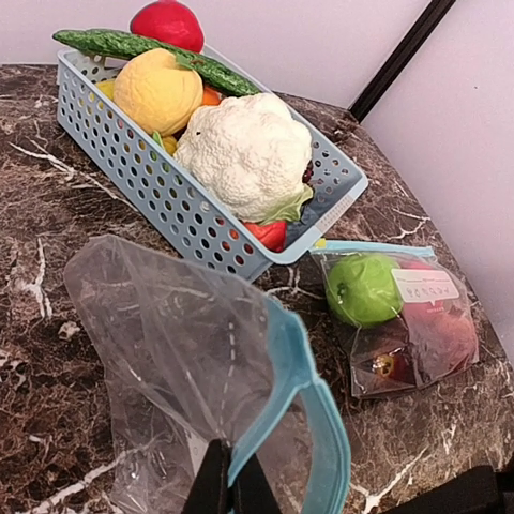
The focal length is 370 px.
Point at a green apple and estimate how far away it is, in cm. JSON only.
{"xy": [363, 297], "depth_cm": 30.5}
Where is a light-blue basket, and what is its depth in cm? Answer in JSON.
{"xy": [208, 236], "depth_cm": 28.2}
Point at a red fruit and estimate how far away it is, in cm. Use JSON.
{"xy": [165, 20], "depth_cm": 30.7}
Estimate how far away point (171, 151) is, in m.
0.305
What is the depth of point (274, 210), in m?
0.263
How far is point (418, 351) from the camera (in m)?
0.280
